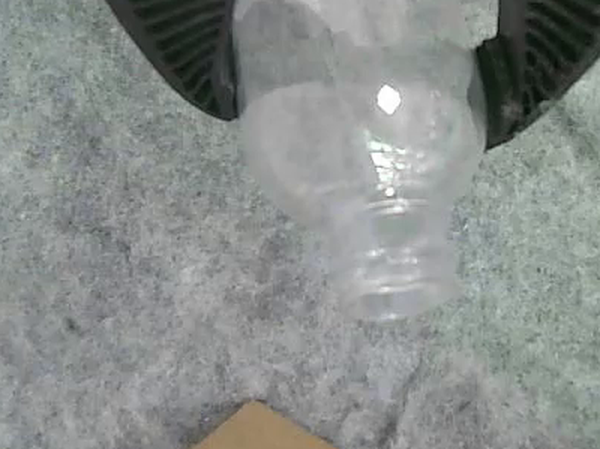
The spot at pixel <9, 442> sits 20.4 centimeters from the camera.
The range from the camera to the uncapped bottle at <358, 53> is 12.7 centimeters.
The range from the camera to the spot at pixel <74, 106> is 19.1 centimeters.
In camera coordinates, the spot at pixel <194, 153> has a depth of 18.3 centimeters.
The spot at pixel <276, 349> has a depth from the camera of 18.1 centimeters.
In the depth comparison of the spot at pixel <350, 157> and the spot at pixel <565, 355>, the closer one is the spot at pixel <350, 157>.
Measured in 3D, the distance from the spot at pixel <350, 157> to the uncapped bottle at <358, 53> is 2.0 centimeters.
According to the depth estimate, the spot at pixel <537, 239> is 16.2 centimeters from the camera.
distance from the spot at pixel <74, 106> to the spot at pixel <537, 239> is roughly 12.8 centimeters
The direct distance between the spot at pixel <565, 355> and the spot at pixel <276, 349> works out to 7.4 centimeters.
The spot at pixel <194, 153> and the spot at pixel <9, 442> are 10.1 centimeters apart.
